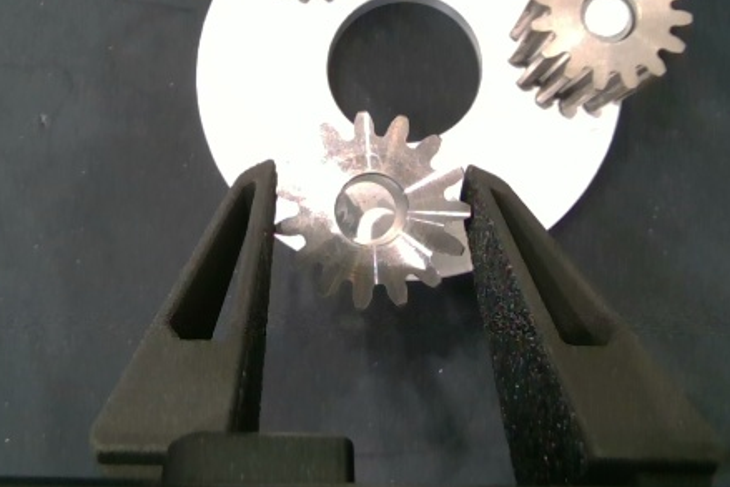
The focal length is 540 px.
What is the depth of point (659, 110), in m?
0.181
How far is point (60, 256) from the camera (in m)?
0.189
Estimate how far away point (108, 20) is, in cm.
19.5
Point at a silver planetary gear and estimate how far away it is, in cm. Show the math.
Location: (378, 216)
Edge pixels: (321, 130), (427, 284)
Apparent size = sqrt((427 - 321)**2 + (284 - 130)**2) = 187 px
Real size ~ 3.9 cm
Distance from the camera = focal length * real size / apparent size = 540 * 3.9 / 187 = 11.3 cm
